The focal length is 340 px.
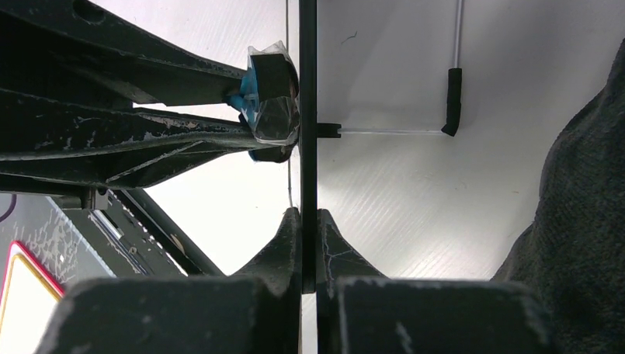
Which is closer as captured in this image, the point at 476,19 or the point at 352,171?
the point at 476,19

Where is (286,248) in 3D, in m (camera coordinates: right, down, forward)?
(-0.008, 0.020, 0.096)

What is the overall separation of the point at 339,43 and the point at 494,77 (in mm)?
133

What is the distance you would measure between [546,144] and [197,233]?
379 millimetres

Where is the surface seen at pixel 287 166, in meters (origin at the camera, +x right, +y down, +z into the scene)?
(-0.026, -0.011, 0.351)

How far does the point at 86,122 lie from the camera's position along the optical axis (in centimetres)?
10.8

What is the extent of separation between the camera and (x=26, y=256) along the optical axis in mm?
637

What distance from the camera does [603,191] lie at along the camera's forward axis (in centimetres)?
11.0

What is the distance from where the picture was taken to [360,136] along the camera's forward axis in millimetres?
310

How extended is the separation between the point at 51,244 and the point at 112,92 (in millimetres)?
610

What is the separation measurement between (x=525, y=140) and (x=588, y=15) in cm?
8.9

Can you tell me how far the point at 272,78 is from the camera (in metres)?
0.127

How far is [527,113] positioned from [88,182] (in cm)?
28.1

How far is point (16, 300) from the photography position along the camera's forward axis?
0.677 m

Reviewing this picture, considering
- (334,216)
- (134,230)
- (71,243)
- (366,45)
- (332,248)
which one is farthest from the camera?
(71,243)

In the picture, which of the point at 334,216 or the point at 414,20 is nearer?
the point at 414,20

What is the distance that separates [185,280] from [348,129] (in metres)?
0.288

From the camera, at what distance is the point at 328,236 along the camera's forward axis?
0.106m

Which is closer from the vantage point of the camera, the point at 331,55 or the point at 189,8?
the point at 331,55

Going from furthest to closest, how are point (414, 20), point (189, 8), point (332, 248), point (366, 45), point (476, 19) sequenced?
point (189, 8) → point (366, 45) → point (414, 20) → point (476, 19) → point (332, 248)

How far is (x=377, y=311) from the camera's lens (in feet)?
0.106

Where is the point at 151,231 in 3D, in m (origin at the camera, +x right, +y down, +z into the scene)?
(-0.227, 0.077, 0.470)

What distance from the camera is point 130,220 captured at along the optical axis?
1.595ft
